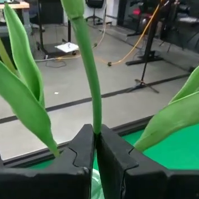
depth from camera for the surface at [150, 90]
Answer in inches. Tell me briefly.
The depth of the surface at [150, 90] is 95.2 in.
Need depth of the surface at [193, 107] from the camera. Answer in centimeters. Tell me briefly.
The surface at [193, 107] sits 10.7 cm from the camera.
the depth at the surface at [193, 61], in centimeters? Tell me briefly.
The surface at [193, 61] lies at roughly 338.4 cm from the camera.
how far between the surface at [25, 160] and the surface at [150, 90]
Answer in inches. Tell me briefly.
From the surface at [25, 160] to the surface at [150, 90] it is 88.3 in.
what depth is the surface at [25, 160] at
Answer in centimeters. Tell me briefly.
The surface at [25, 160] appears at a camera distance of 32.7 cm.
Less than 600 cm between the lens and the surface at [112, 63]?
Yes.
